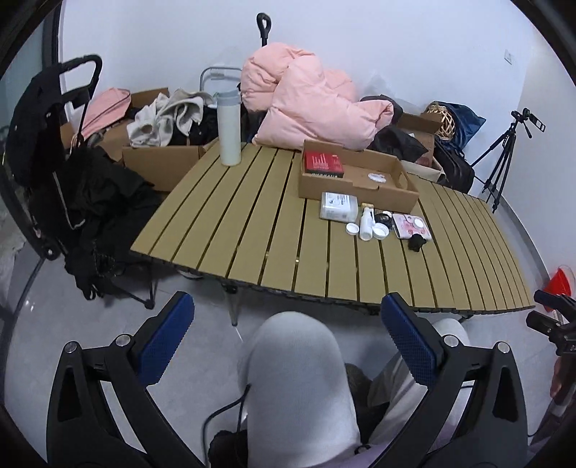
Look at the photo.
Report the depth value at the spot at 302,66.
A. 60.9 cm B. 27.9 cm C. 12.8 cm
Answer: A
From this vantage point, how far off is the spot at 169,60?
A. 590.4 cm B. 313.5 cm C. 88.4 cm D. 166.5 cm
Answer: C
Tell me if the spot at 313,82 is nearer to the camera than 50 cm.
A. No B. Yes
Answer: A
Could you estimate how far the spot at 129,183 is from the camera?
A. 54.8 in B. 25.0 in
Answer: B
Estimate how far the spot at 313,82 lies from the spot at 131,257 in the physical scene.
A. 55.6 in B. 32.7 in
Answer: B
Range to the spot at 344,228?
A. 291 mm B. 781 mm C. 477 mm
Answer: C
